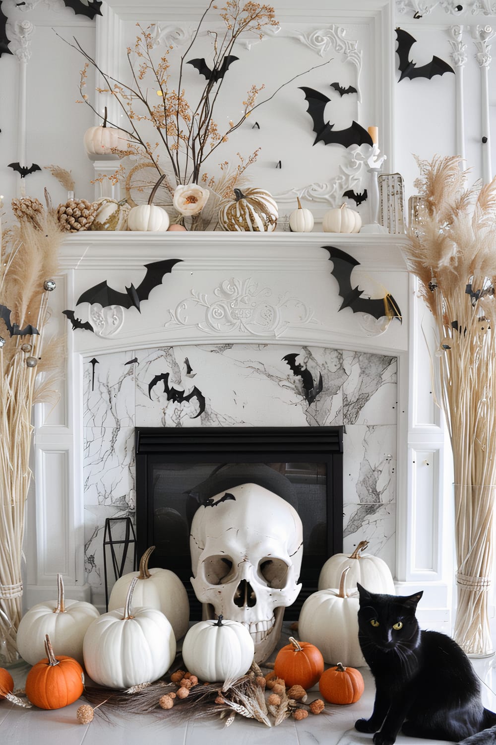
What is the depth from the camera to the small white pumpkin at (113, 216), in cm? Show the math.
Edge pixels: (90, 229), (126, 199)
Real size across the view: about 19.4 cm
Size in the image = sqrt((126 - 90)^2 + (229 - 199)^2) = 47 px
Focal length: about 620 px
Depth = focal length * real size / size in the image = 620 * 19.4 / 47 = 255.9 cm
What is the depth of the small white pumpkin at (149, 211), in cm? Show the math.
Edge pixels: (163, 175), (163, 231)
Real size across the view: about 23.3 cm
Size in the image = 231 - 175 = 56 px
Depth = focal length * real size / size in the image = 620 * 23.3 / 56 = 258.0 cm
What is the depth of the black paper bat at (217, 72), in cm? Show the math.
Edge pixels: (187, 64), (238, 58)
Real size across the view: about 22.5 cm
Size in the image = sqrt((238 - 187)^2 + (64 - 58)^2) = 51 px
Depth = focal length * real size / size in the image = 620 * 22.5 / 51 = 273.5 cm
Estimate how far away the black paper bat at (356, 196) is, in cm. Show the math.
Edge pixels: (342, 196), (367, 196)
Real size across the view: about 11.4 cm
Size in the image = 367 - 342 = 25 px
Depth = focal length * real size / size in the image = 620 * 11.4 / 25 = 282.7 cm
